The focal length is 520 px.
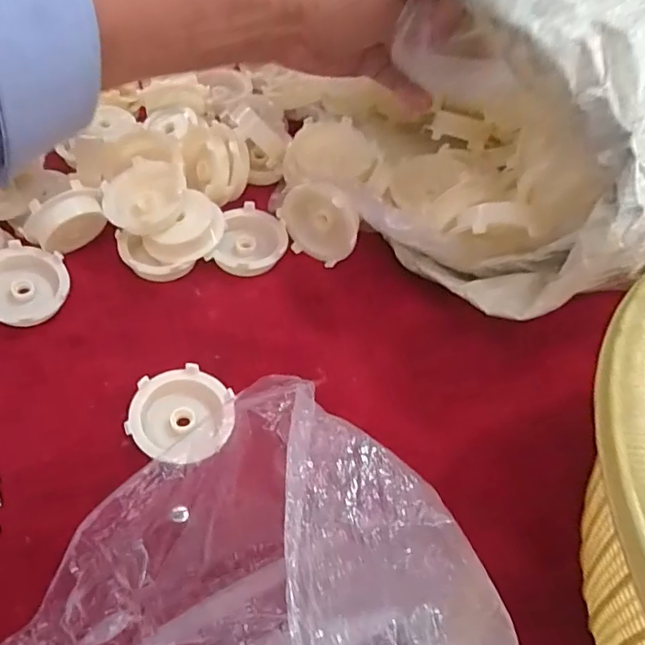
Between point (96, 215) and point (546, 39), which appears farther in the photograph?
point (96, 215)

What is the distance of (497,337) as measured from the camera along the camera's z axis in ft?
1.24

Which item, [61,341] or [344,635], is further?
[61,341]

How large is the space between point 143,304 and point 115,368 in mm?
52

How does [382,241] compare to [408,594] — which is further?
[382,241]

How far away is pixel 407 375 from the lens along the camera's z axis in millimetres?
347

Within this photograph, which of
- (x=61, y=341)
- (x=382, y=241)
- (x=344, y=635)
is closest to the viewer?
(x=344, y=635)

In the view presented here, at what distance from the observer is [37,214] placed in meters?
0.32

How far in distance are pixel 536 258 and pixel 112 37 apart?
0.28m

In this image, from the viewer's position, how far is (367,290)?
38.1 centimetres

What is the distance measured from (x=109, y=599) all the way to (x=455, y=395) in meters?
0.24

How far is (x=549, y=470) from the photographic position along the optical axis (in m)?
0.31

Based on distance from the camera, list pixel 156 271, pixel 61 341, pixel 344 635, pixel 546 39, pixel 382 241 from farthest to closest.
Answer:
1. pixel 382 241
2. pixel 156 271
3. pixel 61 341
4. pixel 546 39
5. pixel 344 635

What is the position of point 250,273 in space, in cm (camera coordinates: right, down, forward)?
(-5.3, -3.3, 37.5)

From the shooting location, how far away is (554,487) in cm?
30.6

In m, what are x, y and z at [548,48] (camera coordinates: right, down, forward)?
(0.099, -0.121, 0.267)

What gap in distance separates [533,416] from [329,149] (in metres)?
0.24

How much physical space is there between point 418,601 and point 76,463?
0.662 ft

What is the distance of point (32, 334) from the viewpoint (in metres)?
0.32

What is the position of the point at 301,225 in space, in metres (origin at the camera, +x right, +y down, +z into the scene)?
(-0.018, -0.068, 0.386)

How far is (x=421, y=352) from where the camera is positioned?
1.183ft

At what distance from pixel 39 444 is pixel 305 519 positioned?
192mm

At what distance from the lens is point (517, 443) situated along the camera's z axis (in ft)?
1.07
